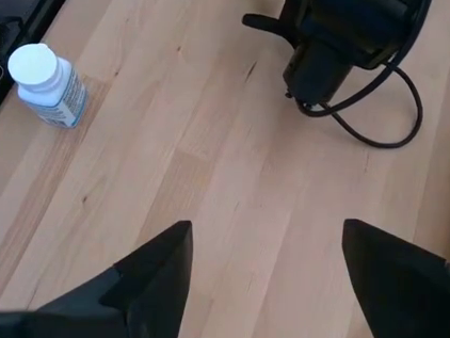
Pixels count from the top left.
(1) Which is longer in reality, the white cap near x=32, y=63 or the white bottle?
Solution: white bottle
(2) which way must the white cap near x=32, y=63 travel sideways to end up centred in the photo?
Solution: right
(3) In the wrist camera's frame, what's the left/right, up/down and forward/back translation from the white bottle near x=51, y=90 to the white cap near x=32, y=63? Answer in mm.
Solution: 10 left, 20 up, 13 back
